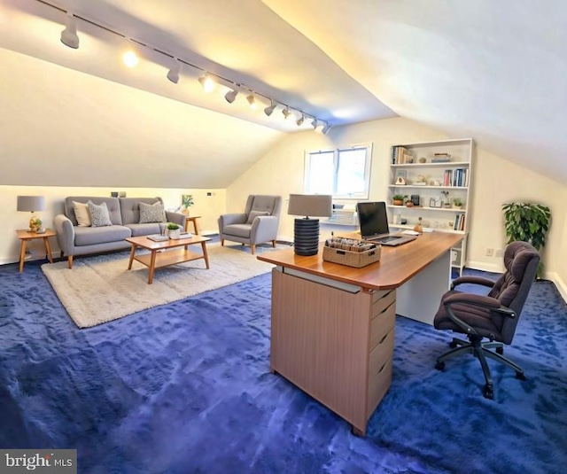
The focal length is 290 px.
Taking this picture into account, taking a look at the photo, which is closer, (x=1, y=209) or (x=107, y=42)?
(x=107, y=42)

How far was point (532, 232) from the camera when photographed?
371 cm

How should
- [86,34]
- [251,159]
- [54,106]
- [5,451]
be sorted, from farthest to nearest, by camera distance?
1. [251,159]
2. [54,106]
3. [86,34]
4. [5,451]

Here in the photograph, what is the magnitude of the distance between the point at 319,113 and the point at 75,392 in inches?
183

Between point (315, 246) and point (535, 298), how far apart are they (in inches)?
120

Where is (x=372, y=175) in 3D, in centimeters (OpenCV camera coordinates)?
(160, -110, 524)

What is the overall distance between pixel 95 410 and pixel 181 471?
670 millimetres

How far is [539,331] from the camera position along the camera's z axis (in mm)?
2553

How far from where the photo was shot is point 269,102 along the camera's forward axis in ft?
13.7

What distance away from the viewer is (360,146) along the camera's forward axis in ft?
17.5

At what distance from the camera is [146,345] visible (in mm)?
2262

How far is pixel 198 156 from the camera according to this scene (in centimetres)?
566

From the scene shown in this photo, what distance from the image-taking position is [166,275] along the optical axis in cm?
391

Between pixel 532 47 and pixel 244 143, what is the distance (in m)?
5.21

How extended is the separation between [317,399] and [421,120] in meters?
4.03

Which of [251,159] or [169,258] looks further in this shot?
[251,159]

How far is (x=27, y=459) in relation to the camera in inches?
51.5

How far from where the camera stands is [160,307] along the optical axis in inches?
115

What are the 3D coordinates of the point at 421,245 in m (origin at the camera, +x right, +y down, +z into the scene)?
(1.12, 0.07, 2.37)

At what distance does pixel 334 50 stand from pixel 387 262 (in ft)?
6.20

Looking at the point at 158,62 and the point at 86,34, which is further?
the point at 158,62

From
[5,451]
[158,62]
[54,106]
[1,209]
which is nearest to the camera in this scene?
[5,451]

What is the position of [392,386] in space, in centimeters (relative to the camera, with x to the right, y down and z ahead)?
(68, 93, 181)
